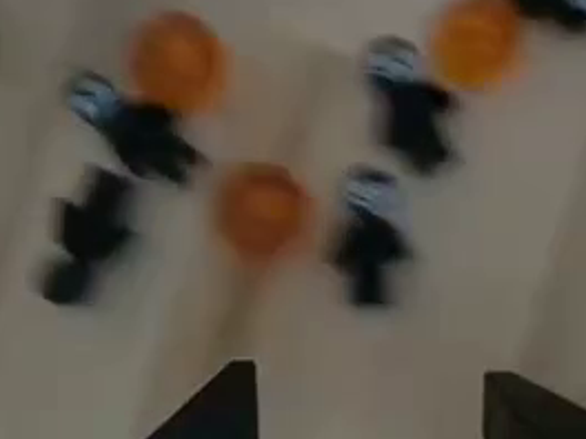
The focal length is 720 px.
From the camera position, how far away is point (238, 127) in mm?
189

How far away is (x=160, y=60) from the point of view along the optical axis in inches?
7.31

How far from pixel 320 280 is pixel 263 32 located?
0.07 m

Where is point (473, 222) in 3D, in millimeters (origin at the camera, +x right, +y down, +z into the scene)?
(48, 1, 189)

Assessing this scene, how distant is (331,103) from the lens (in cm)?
19.1

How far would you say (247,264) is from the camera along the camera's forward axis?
0.612ft

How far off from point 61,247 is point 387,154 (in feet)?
0.28

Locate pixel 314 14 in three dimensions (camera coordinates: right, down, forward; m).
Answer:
(0.006, -0.053, 0.192)

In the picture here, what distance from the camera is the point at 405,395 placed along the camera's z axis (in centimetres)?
18.5

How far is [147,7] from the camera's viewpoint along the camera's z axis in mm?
191

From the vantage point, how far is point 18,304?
0.605 feet

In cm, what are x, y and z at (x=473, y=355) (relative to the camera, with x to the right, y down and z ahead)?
(4.8, 3.6, 18.7)

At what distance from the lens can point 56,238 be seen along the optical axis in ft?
0.59

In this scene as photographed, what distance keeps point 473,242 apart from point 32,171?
11.5 cm

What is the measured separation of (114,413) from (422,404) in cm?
8.0

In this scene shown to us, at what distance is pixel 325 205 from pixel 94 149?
0.197ft

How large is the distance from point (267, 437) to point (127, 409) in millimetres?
36

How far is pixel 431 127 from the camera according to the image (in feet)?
0.60
